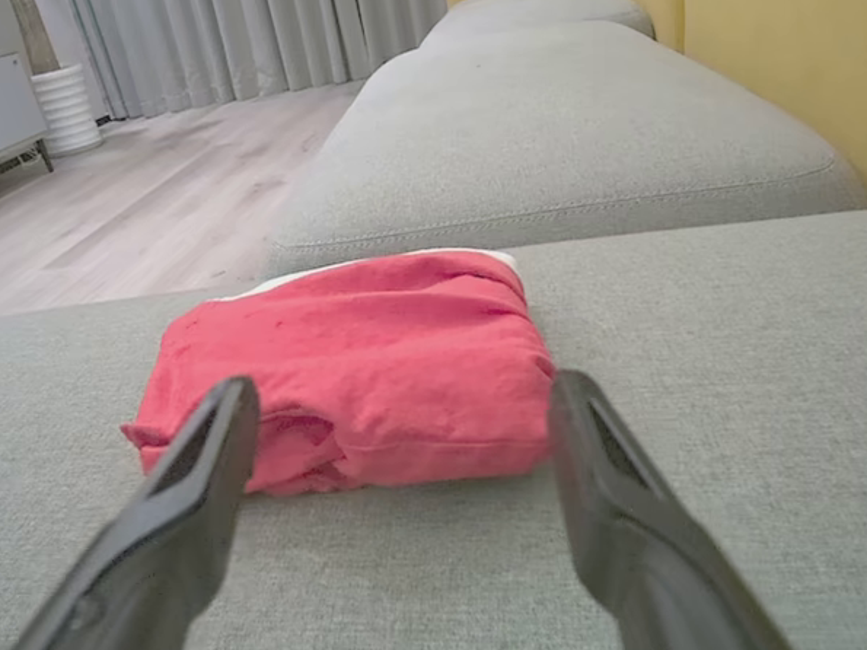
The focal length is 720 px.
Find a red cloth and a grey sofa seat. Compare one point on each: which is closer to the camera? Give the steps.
Red cloth: pixel (388, 349), depth ≈ 26.1 cm
Grey sofa seat: pixel (550, 133), depth ≈ 72.6 cm
Depths: 26.1 < 72.6
Closer: red cloth
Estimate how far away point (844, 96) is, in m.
0.692
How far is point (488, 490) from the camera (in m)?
0.251
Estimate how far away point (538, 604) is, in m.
0.211
